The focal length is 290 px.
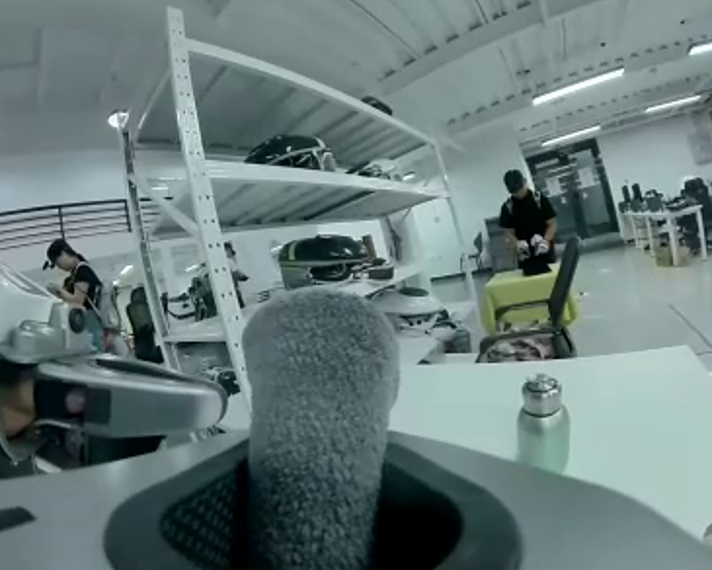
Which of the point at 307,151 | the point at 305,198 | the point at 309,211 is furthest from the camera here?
the point at 309,211

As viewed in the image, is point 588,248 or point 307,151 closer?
point 307,151

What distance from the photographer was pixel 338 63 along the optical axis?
231.1 centimetres

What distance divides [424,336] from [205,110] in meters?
1.49

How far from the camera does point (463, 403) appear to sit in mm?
621

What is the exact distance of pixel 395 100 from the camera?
128.06 inches

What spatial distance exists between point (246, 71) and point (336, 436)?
112.1 cm

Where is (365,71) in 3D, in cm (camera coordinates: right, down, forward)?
(14.6, -210.5, 253.5)

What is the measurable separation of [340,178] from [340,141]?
0.80m

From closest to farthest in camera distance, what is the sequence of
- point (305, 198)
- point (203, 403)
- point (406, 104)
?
1. point (203, 403)
2. point (305, 198)
3. point (406, 104)

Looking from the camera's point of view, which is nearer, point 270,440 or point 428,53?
point 270,440

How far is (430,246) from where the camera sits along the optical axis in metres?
6.00

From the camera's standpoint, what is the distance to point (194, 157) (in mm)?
614

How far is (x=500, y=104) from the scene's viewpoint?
3.82 meters

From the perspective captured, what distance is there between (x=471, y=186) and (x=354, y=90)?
3420 mm

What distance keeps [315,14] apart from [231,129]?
133.9 cm

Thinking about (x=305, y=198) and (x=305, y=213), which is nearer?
(x=305, y=198)

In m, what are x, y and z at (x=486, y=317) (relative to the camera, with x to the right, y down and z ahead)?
(1.098, 0.269, 2.402)

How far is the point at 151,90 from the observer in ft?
2.52

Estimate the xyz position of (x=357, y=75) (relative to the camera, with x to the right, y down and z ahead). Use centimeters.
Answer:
(6.7, -208.8, 257.1)

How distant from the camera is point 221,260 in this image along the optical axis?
64.4 centimetres

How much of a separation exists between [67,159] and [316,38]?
16.312 ft

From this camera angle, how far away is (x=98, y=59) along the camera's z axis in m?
1.73
